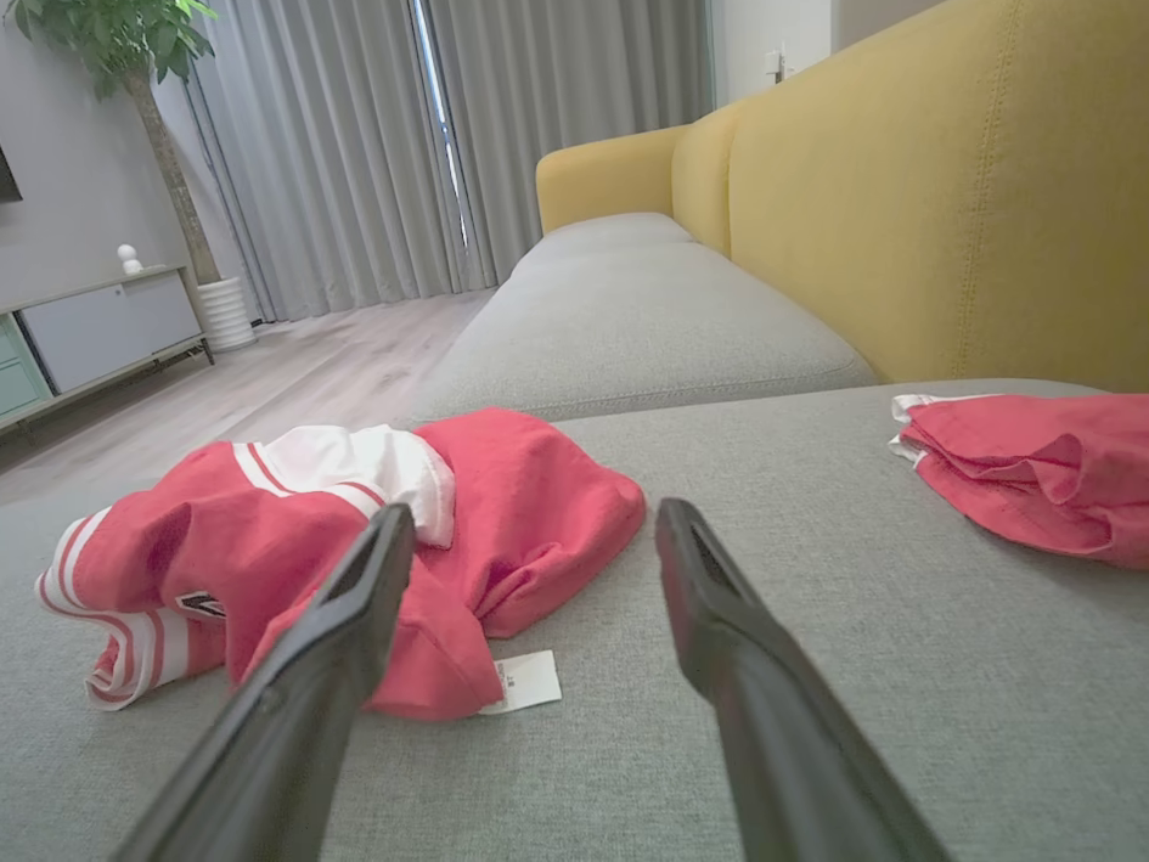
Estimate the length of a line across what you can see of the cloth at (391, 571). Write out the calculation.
Physical span ≈ 25.7 cm
Endpoints: (45, 605), (622, 549)
Span in pixels = √((622 - 45)² + (605 - 549)²) = 580 px
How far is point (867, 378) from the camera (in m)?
0.65
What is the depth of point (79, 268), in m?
2.65
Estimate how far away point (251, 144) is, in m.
3.53
